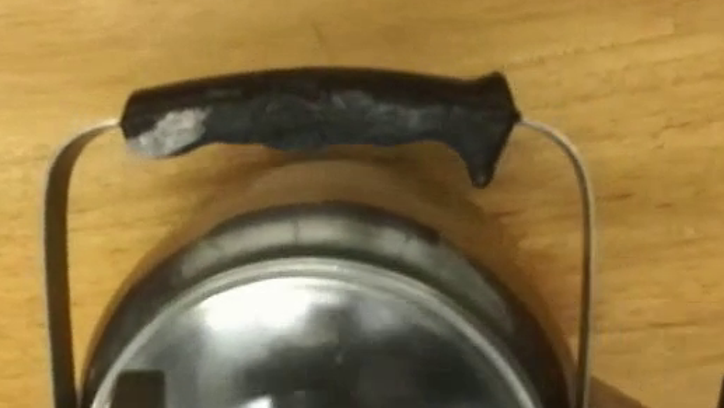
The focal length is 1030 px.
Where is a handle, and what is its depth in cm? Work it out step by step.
Position in the image: (289, 110)
Edge pixels: (121, 116), (510, 131)
Size in the image = √((510 − 121)² + (131 − 116)²) = 389 px
True size ≈ 7.4 cm
Depth = focal length × true size ÷ size in the image = 1030 × 7.4 ÷ 389 = 19.6 cm
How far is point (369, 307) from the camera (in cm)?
19.1
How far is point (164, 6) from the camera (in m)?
0.26
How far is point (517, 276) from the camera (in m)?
0.21
